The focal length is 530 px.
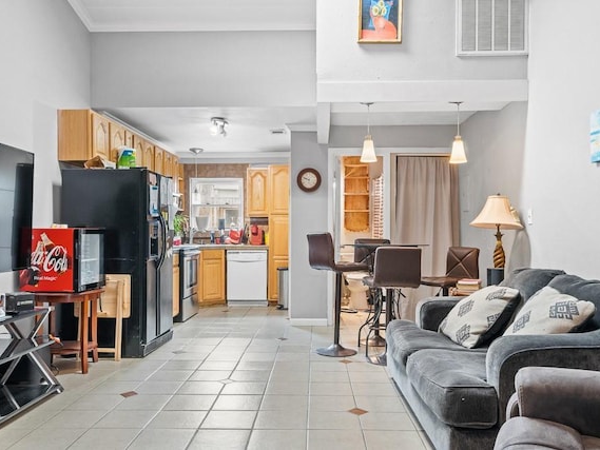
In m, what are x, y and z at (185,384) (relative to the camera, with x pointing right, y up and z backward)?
(-0.86, -1.19, -3.99)

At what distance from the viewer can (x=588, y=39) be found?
325 centimetres

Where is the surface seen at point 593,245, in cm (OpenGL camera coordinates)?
(176, -12, -320)

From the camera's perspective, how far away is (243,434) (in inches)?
118

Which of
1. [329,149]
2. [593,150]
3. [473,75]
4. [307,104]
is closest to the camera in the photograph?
[593,150]

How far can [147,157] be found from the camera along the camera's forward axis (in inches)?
261

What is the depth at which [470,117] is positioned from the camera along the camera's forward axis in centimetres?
598

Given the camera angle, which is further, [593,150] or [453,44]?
[453,44]

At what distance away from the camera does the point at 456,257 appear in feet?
17.1

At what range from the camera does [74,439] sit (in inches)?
115

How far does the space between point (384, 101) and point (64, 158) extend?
297cm

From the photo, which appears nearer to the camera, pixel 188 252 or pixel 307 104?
pixel 307 104

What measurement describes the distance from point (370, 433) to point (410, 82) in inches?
107

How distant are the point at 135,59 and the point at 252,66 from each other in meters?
1.23

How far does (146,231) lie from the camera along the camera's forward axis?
4876mm

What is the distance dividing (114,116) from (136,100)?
550 mm

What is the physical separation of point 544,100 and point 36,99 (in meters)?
4.10

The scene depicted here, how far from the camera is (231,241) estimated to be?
856 cm

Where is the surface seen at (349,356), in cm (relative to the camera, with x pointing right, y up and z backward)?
(45, -121, -489)

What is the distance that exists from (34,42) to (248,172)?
418cm

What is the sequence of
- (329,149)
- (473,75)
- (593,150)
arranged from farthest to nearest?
(329,149), (473,75), (593,150)

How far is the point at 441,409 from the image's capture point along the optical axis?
2421mm

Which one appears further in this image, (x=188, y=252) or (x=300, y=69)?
(x=188, y=252)
